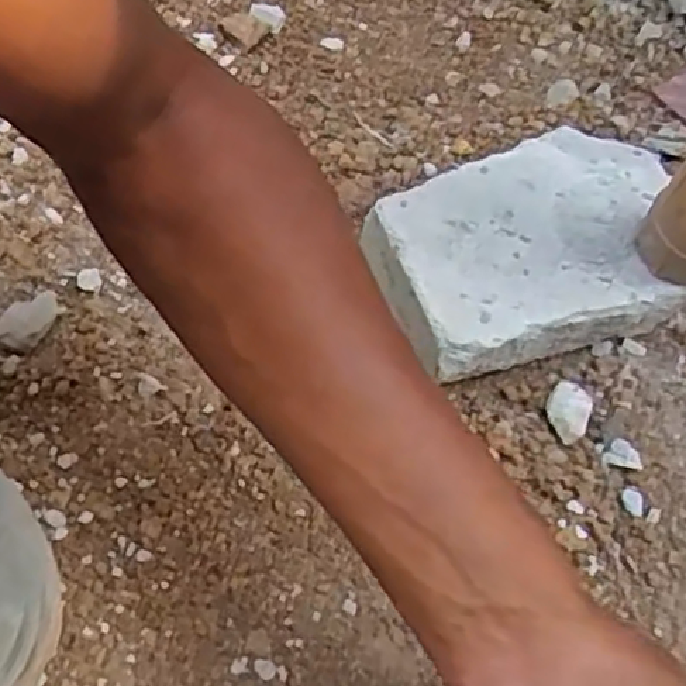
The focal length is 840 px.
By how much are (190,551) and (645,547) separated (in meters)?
0.26

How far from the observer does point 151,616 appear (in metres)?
0.48

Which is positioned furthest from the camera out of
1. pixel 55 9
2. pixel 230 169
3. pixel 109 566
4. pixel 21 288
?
pixel 21 288

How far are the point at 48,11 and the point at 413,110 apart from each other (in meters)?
0.46

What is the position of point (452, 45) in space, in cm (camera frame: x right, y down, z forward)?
(9.3, -25.1, 68.7)

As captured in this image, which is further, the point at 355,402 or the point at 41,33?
the point at 355,402

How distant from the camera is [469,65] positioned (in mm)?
682

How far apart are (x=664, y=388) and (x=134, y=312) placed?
0.35 meters

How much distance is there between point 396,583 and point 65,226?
38.6cm

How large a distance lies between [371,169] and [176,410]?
0.23m

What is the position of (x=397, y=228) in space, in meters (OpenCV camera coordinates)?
(0.034, -0.071, 0.515)

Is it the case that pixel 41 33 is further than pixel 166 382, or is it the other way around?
pixel 166 382

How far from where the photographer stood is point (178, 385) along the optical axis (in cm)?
52.9

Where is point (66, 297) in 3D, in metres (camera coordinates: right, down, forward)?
(-0.185, -0.030, 0.555)

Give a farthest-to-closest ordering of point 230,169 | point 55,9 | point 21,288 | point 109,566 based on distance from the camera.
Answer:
point 21,288, point 109,566, point 230,169, point 55,9

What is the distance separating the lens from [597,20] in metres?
0.70

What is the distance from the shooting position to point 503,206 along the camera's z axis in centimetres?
52.4

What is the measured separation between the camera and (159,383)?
0.53 metres

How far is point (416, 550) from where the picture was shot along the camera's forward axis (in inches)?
12.13

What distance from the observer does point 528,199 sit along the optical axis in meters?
0.53

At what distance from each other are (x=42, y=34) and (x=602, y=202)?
40.6 cm

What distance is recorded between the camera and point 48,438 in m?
0.52

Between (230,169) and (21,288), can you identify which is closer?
(230,169)
